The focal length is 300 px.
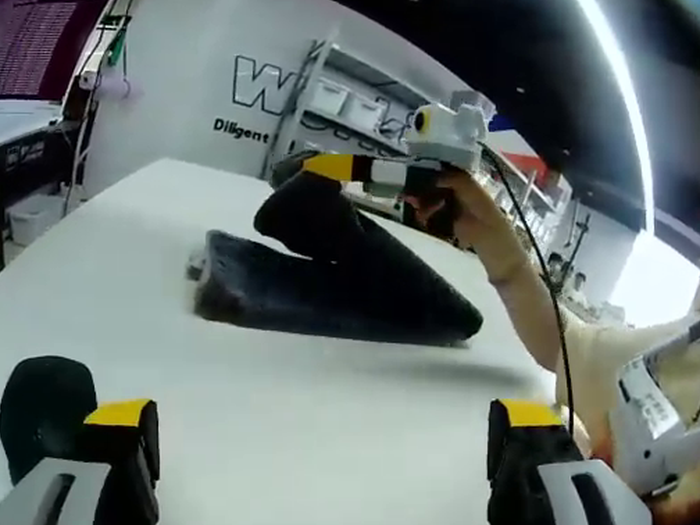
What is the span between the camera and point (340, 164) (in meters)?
0.268

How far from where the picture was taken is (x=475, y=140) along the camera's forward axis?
269mm

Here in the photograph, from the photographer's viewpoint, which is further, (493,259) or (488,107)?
(488,107)

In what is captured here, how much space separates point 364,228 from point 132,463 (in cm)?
32.0

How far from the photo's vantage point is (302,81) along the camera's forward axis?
231.1 cm

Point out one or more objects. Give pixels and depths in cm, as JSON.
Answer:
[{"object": "white table", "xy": [289, 471], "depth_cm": 13.8}, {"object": "towel", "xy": [338, 277], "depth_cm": 38.1}]

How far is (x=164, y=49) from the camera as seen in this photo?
1631 mm

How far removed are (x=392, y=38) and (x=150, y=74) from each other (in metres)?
2.425

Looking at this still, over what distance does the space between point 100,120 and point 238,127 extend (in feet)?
4.305

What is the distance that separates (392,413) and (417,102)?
3.001 metres

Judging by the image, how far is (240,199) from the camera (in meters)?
0.684

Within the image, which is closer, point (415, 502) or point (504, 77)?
point (415, 502)

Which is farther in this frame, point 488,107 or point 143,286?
point 488,107

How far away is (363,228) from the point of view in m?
0.345

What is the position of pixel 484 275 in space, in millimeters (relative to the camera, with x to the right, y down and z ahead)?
(555, 49, 1128)

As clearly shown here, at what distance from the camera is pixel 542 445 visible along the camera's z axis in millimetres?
68

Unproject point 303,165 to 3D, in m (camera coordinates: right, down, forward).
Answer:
(-0.043, -0.093, 0.271)

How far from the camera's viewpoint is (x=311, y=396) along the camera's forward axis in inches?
8.17
